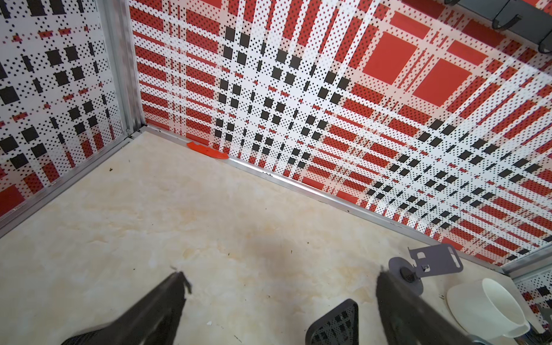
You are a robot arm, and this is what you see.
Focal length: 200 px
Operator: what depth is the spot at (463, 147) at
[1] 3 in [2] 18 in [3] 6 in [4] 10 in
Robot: 2
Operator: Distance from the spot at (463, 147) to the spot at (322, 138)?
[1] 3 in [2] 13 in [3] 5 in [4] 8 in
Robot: 2
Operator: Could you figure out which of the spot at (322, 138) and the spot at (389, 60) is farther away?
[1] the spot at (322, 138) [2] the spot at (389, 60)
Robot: 1
